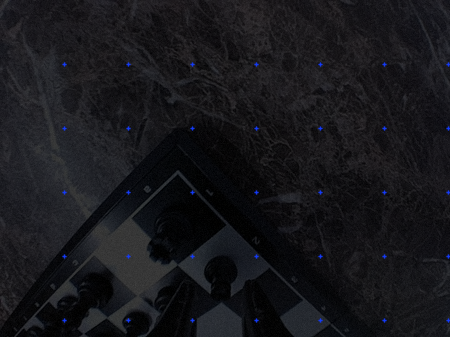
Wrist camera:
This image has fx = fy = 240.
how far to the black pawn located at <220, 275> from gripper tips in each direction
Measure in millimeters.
0 millimeters to the right, 1 millimeter up, 8 millimeters forward.
